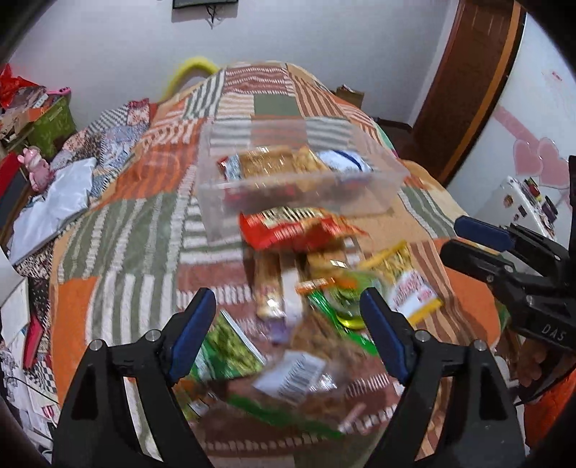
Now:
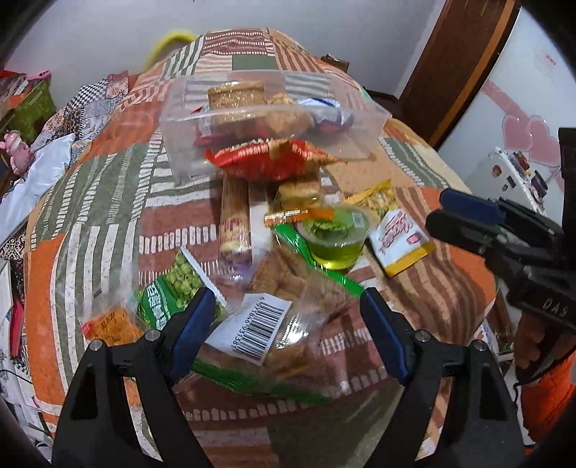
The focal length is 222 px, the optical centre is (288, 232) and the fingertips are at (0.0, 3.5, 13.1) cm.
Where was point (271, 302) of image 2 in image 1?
[309, 360]
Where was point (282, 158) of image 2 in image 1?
[312, 235]
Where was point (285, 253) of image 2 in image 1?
[318, 319]
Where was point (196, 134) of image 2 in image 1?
[226, 190]
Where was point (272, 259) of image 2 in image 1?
[307, 324]
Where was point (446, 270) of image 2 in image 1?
[452, 320]
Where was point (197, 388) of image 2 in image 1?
[233, 423]
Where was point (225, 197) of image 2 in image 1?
[259, 262]
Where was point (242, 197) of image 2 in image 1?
[274, 263]
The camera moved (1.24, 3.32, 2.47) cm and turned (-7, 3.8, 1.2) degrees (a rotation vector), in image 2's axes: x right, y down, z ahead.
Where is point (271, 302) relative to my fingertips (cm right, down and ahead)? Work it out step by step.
In image 1: (309, 360)
Lens distortion: too large to triangulate
Depth ~ 11.6 cm
Right of the camera ~ -1.0 cm
Down from the camera ~ 3.8 cm
Offset = (right, down, depth) - fingertips = (-1.0, 3.8, 11.6) - (0.0, 3.5, 13.1) = (-1.0, 0.3, -1.5) cm
Between the fingers? yes
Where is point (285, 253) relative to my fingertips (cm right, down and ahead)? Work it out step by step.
In image 1: (318, 319)
Lens distortion: too large to triangulate
Depth ~ 14.5 cm
Right of the camera = (x - centre x) * depth / focal length = (285 - 288) * 14.5 / 222 = -0.2 cm
Down from the camera = (y - centre y) * depth / focal length = (253 - 232) * 14.5 / 222 = 1.4 cm
Offset = (right, down, depth) - fingertips = (-0.2, 1.4, 14.5) - (0.0, 3.5, 13.1) = (-0.2, -2.1, 1.4) cm
Between the fingers? no
